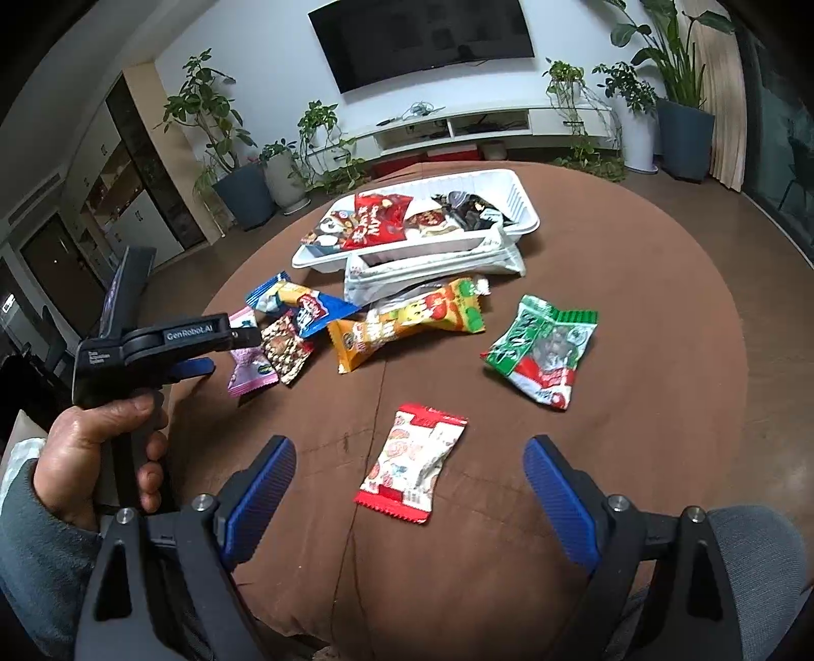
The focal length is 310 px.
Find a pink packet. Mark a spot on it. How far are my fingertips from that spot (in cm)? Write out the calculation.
Where the fingertips would meet: pixel (408, 437), depth: about 12.9 cm
Pink packet: pixel (400, 485), depth: about 16.1 cm
Forward = object depth - fingertip depth = 16.1 - 12.9 = 3.2 cm
Right of the fingertips: about -0.4 cm
Down from the fingertips: about 3.7 cm
Distance = sqrt(forward^2 + right^2 + down^2) = sqrt(3.2^2 + (-0.4)^2 + 3.7^2) = 4.9 cm
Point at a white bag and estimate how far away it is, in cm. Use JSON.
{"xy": [366, 283], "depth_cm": 27.0}
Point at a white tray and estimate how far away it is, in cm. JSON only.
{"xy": [498, 186], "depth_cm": 39.9}
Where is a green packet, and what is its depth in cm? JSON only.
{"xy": [538, 354], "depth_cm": 19.2}
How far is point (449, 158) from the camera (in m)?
1.918
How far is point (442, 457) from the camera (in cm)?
17.1
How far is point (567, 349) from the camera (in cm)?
18.8
